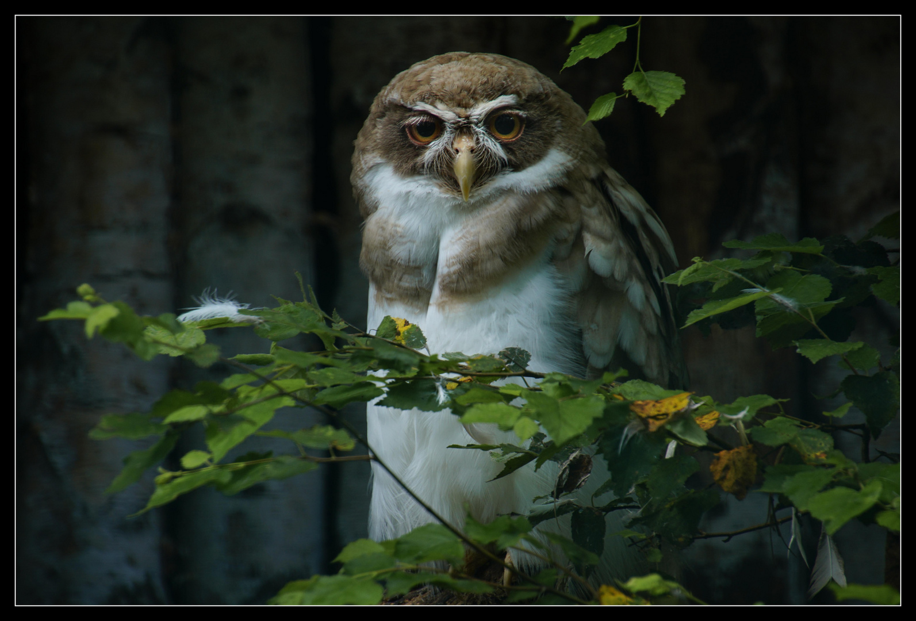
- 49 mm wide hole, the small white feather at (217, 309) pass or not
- yes
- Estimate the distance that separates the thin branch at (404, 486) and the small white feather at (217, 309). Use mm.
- 256 mm
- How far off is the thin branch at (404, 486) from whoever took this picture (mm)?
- 646 mm
